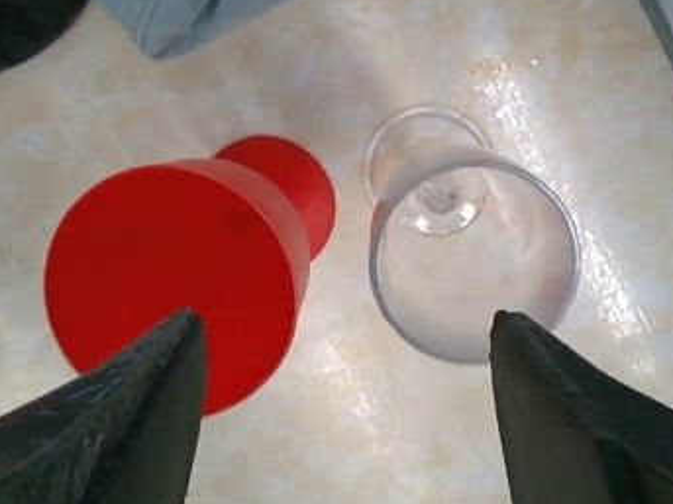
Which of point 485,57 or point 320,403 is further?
point 320,403

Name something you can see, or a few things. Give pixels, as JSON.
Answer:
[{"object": "clear glass", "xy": [469, 253]}, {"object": "red glass", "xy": [181, 281]}]

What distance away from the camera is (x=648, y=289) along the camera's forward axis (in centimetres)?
40.4

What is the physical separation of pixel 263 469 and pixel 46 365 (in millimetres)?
134

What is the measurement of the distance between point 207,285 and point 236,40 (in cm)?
18.6

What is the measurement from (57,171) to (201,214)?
0.20 metres

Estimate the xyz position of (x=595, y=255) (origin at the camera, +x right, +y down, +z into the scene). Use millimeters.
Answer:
(138, 2, 402)

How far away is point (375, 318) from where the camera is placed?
1.369ft

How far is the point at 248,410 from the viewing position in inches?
17.06

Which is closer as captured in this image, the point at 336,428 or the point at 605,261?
the point at 605,261

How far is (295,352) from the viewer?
424 millimetres

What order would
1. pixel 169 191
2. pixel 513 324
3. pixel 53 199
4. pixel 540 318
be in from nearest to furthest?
pixel 513 324, pixel 540 318, pixel 169 191, pixel 53 199

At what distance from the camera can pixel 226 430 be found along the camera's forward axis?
43.7cm

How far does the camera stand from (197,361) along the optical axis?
0.14 metres

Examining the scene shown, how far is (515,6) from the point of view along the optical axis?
37.8 cm

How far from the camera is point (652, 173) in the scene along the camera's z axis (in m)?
0.39

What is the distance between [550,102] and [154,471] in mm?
325

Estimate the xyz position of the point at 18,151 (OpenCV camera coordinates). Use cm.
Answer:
(-16.7, -5.3, 40.9)
